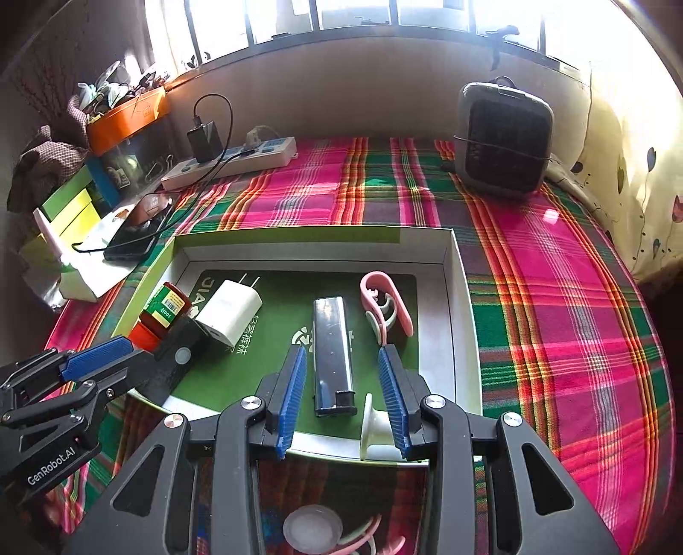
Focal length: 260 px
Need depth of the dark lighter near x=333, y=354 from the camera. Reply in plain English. The depth of the dark lighter near x=333, y=354 is 5.8 inches.
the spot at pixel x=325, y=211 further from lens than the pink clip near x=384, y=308 Yes.
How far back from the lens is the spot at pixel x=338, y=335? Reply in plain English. From where the picture was taken, the spot at pixel x=338, y=335 is about 6.1 inches away.
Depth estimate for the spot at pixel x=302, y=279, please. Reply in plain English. From the viewpoint of this photo, the spot at pixel x=302, y=279 is 7.8 inches away.
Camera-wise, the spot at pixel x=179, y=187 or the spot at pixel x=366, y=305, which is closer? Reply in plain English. The nearer to the camera, of the spot at pixel x=179, y=187 and the spot at pixel x=366, y=305, is the spot at pixel x=366, y=305.
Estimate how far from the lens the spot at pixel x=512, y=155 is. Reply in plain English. From where the picture was taken, the spot at pixel x=512, y=155 is about 8.5 inches away.
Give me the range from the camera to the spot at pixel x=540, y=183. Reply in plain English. From where the picture was taken, the spot at pixel x=540, y=183 is about 8.8 inches away.
